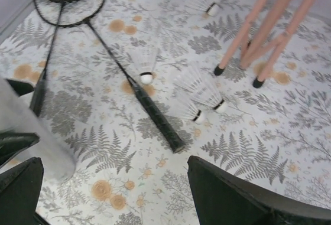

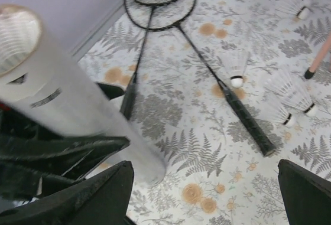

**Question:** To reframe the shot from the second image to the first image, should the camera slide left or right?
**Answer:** Right.

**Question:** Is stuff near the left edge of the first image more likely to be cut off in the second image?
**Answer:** No.

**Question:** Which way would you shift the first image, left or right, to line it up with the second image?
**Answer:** Right.

